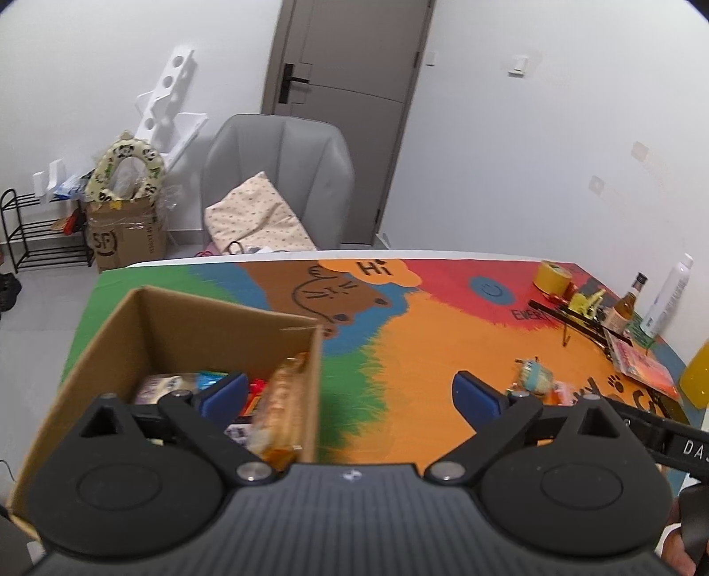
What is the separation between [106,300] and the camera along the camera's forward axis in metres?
0.344

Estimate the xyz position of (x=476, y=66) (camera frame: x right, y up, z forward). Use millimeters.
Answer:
(597, 1102, 1213)

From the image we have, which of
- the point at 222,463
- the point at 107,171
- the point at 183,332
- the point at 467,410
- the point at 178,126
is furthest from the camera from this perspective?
the point at 178,126

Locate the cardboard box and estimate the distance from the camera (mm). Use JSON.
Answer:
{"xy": [146, 336], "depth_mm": 247}

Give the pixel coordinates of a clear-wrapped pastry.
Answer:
(284, 399)

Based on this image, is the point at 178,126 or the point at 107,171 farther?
the point at 178,126

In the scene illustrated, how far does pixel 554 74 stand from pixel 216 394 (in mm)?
1383

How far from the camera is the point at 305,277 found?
1.567ft

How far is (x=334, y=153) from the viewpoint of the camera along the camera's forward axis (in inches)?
37.74

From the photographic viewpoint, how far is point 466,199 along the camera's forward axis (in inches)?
55.70

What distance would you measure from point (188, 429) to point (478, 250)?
4.754 ft

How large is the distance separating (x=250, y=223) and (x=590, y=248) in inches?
42.03

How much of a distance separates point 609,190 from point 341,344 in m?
0.975

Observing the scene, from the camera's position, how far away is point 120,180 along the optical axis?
122.8cm

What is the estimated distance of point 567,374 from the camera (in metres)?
0.405

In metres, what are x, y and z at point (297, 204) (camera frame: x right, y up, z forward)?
(-0.172, 0.300, 1.029)

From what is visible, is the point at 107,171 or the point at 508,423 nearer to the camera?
the point at 508,423

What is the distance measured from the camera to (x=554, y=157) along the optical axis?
94.1cm

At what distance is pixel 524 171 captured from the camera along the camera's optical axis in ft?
3.539
